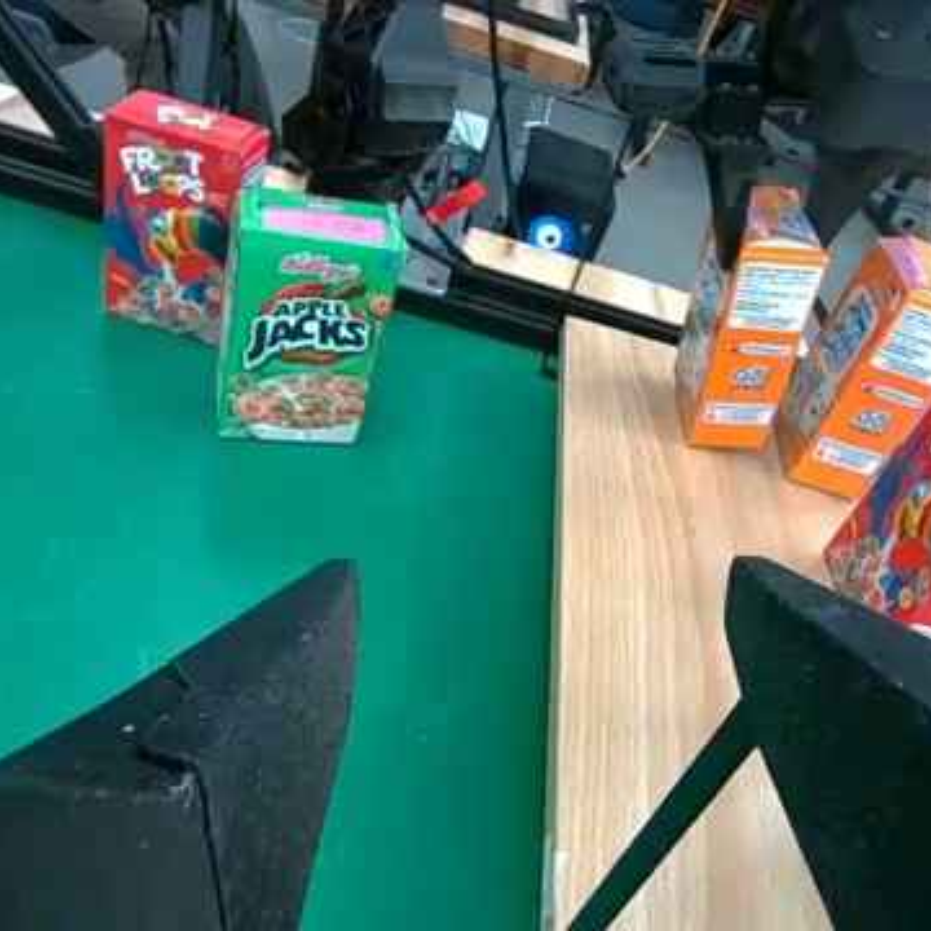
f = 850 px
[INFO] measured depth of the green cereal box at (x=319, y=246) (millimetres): 375
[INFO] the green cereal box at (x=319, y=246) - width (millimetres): 72
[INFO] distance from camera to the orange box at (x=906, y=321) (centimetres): 40.2
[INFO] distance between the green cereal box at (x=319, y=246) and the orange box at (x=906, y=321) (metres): 0.278
